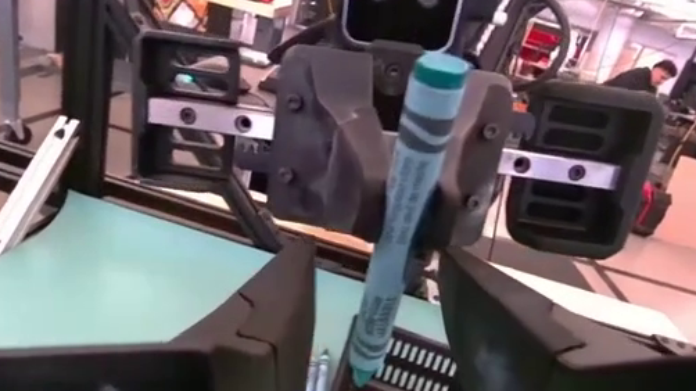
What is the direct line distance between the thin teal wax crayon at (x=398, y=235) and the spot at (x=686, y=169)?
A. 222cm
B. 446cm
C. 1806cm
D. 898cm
B
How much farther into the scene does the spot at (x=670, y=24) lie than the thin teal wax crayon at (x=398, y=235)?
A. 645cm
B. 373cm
B
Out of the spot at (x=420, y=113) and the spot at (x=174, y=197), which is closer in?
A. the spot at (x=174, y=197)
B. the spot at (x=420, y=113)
B
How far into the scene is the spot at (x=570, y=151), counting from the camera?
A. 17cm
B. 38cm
A
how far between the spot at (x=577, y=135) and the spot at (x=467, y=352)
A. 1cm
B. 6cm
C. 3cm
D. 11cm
D
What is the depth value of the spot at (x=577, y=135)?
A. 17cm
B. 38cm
A
